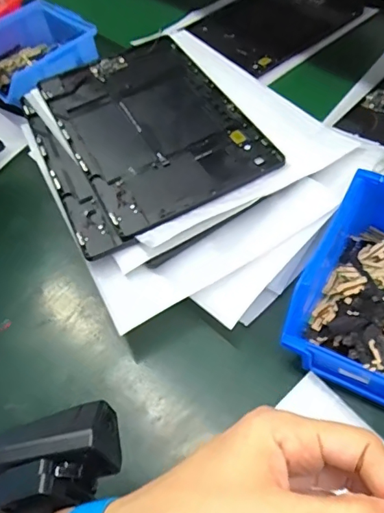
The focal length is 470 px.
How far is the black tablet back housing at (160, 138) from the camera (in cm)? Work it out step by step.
Edges: (117, 233), (280, 151)
Real size ~ 17.3 cm
Apparent size = sqrt((280 - 117)**2 + (233 - 151)**2) = 182 px
Distance from the camera = focal length * real size / apparent size = 470 * 17.3 / 182 = 44.7 cm
